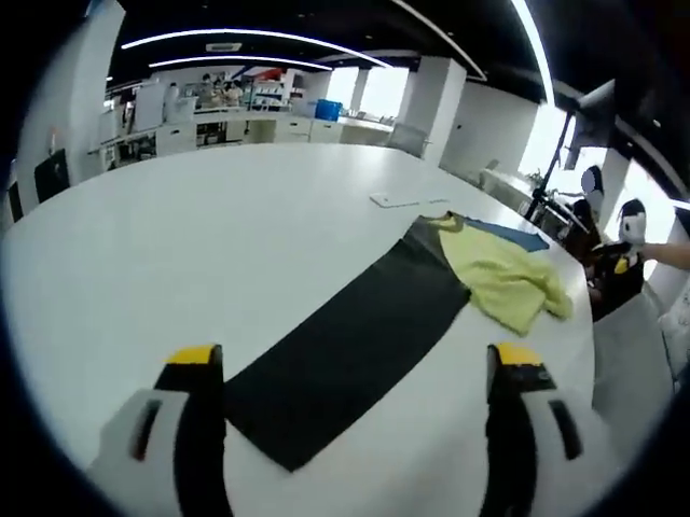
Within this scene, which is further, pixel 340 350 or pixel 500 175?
pixel 500 175

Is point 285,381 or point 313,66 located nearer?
point 285,381

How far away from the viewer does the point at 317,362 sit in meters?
0.18

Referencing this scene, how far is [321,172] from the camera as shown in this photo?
0.59 metres

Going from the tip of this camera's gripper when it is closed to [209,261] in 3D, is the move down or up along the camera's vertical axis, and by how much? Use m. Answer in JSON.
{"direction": "up", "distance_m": 0.040}

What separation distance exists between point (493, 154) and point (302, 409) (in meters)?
5.51

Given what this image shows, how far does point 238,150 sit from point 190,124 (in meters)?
1.49

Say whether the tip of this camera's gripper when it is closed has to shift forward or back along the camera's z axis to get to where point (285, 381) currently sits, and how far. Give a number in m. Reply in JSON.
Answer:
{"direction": "forward", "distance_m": 0.033}

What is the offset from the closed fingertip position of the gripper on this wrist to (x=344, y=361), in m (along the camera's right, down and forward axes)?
(-0.005, 0.046, 0.061)

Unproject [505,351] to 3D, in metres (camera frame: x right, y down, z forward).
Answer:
(0.073, 0.047, 0.084)

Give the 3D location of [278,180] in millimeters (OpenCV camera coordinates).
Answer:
(-173, -167, 488)

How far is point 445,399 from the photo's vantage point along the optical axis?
169mm

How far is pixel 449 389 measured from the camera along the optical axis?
17.7 cm

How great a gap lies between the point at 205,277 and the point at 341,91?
7.51m

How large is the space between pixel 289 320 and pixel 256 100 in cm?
654.9

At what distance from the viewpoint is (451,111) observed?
3812 mm

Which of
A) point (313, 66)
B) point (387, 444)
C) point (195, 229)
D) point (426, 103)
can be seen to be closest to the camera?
point (387, 444)

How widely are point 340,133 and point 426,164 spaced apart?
1.71 meters

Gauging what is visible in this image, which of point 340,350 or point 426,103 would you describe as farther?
point 426,103

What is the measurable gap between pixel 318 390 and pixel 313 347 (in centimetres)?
4.2

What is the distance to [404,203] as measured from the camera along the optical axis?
52.2cm

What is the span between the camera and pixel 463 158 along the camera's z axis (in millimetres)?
4590

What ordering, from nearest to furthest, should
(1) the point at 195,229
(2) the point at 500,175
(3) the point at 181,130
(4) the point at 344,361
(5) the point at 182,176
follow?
(4) the point at 344,361
(1) the point at 195,229
(5) the point at 182,176
(3) the point at 181,130
(2) the point at 500,175

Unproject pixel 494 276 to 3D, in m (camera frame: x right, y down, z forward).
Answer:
(0.247, 0.042, 0.343)

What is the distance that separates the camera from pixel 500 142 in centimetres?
380.5

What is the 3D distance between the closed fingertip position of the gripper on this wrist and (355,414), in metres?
0.08

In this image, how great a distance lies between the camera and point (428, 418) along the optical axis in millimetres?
151
